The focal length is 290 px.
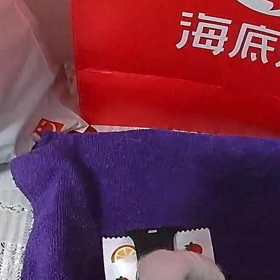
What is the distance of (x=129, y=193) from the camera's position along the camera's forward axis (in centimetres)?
17.0

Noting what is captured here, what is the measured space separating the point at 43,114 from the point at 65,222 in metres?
0.101

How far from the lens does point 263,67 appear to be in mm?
178

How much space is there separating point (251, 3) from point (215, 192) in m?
0.122

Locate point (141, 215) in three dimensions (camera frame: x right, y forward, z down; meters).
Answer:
(0.001, 0.167, 0.044)

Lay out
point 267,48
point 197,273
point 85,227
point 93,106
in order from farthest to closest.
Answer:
point 93,106, point 267,48, point 85,227, point 197,273

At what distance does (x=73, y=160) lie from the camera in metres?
0.161

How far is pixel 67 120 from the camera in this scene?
0.736 ft

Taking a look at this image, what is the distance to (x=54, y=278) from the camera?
4.59 inches

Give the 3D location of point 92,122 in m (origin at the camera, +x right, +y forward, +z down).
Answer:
(-0.039, 0.232, -0.014)

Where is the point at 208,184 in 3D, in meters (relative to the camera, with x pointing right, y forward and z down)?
(0.044, 0.179, 0.028)

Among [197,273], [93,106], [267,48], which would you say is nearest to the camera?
[197,273]

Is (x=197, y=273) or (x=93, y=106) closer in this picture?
(x=197, y=273)

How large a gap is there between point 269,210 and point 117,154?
11.0cm

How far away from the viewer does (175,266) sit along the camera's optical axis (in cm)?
9.0

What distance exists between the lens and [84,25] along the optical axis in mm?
171

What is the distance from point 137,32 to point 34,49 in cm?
7.0

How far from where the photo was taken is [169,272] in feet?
0.286

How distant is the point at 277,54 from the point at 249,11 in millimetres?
37

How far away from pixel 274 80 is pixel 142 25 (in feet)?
0.314

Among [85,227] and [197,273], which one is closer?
[197,273]

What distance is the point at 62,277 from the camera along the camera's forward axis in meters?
0.118
